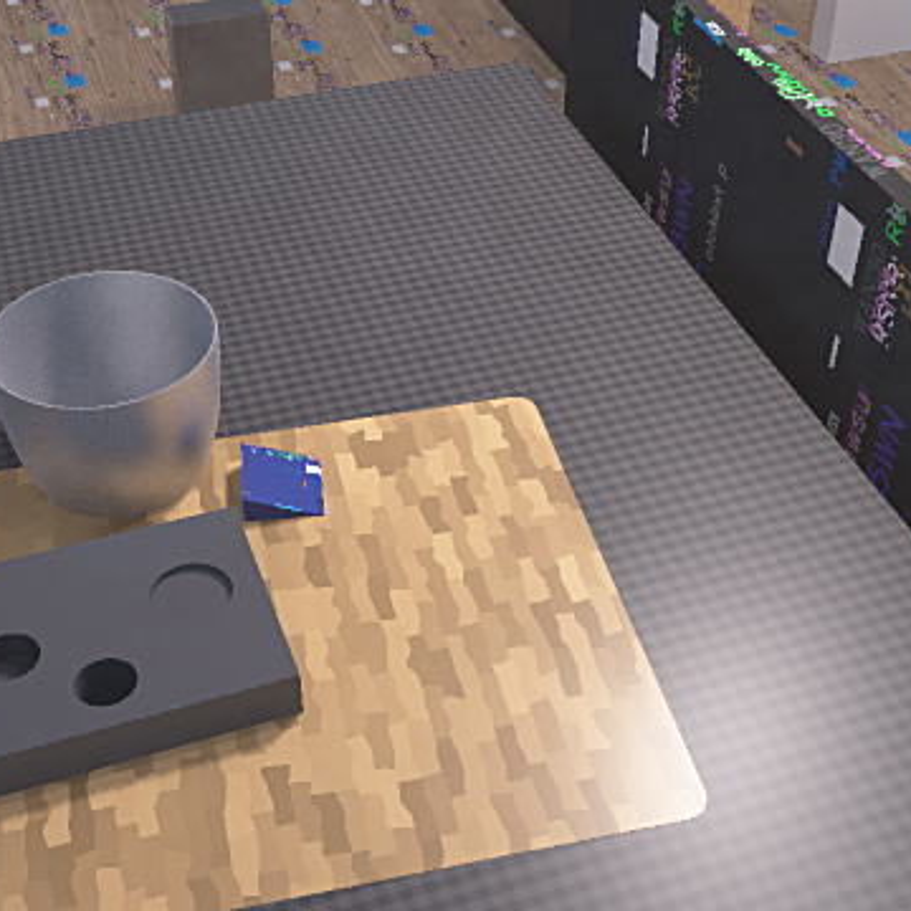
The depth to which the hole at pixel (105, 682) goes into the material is 2.6 centimeters.
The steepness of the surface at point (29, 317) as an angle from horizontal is 88 deg.
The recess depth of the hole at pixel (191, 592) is 0.5 centimeters.
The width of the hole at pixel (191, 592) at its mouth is 4.4 centimeters.
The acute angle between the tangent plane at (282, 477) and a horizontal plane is 21 deg.
